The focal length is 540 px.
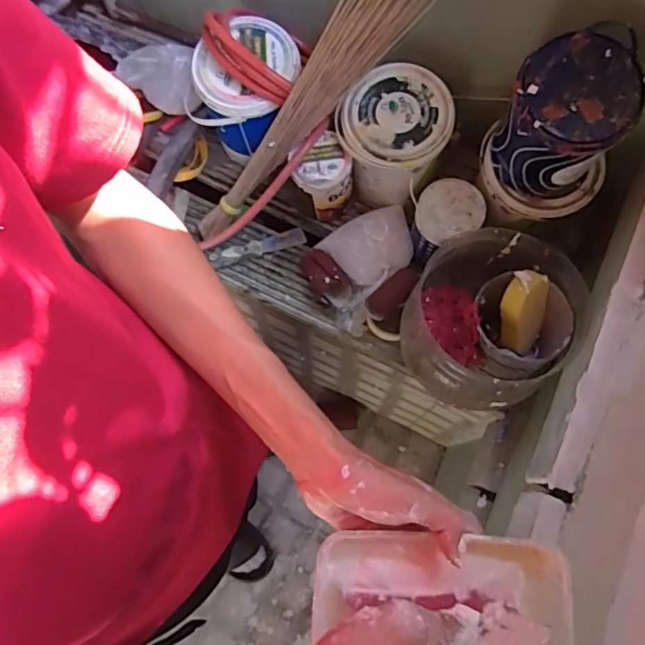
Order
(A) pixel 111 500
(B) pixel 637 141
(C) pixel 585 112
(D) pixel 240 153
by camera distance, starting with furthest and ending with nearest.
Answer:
(D) pixel 240 153
(B) pixel 637 141
(C) pixel 585 112
(A) pixel 111 500

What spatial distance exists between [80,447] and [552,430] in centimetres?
56.9

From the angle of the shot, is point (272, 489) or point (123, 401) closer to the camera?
point (123, 401)

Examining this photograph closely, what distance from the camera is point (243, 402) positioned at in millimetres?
377

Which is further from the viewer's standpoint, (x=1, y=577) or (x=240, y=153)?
(x=240, y=153)

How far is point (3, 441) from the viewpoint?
0.243 metres

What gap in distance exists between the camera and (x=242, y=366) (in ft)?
1.217

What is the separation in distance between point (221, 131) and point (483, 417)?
0.692m

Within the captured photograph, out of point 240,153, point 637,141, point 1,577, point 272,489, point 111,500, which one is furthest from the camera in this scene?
point 272,489

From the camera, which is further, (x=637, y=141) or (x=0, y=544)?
(x=637, y=141)

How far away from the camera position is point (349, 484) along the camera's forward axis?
343 mm

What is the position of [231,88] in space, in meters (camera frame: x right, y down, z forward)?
(-0.149, -0.384, 0.880)

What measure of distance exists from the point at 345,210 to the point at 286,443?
70.0cm

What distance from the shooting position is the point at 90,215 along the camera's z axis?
0.369 m

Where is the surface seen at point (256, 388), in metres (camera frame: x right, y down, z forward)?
(-0.045, 0.046, 0.369)

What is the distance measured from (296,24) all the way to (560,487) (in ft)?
2.750

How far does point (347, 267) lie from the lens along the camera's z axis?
939mm

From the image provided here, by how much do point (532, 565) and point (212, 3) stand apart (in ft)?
3.419

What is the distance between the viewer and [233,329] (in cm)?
37.4

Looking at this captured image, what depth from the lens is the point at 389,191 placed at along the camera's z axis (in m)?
0.934

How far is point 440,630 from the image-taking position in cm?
29.5

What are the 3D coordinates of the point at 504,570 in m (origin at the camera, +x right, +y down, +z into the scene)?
(0.123, 0.168, 0.363)

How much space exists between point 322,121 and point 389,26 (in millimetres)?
179
